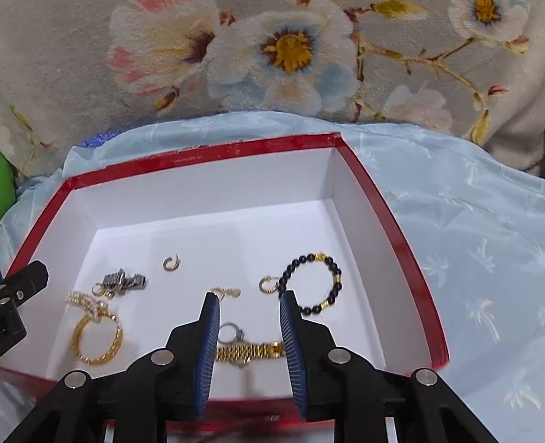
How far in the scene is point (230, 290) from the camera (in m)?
0.263

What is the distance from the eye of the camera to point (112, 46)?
306 millimetres

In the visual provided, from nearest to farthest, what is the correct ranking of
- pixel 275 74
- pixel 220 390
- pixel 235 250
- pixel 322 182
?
pixel 220 390
pixel 235 250
pixel 322 182
pixel 275 74

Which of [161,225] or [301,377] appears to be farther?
[161,225]

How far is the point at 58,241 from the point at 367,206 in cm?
31.9

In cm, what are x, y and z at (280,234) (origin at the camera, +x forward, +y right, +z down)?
(31.2, 0.9, 1.4)

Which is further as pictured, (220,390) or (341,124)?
(341,124)

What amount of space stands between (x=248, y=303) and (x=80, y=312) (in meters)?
0.181

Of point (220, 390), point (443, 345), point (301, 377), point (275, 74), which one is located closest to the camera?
point (301, 377)

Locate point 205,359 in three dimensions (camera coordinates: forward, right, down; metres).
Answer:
(0.078, -0.019, 0.041)

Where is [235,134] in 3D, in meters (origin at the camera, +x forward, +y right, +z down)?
(0.392, -0.051, -0.122)

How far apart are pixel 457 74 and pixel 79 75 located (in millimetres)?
571

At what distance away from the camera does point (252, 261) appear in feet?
0.947

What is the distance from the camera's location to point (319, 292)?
25.6 centimetres

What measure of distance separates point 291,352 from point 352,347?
150 millimetres

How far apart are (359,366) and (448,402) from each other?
0.092ft

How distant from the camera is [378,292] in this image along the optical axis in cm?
22.2

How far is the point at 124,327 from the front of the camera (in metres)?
0.235

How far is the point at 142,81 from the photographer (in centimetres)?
36.1

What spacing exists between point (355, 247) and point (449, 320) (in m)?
0.119

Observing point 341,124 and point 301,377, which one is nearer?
point 301,377

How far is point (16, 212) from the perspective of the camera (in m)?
0.384

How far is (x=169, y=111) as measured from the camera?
0.409 m
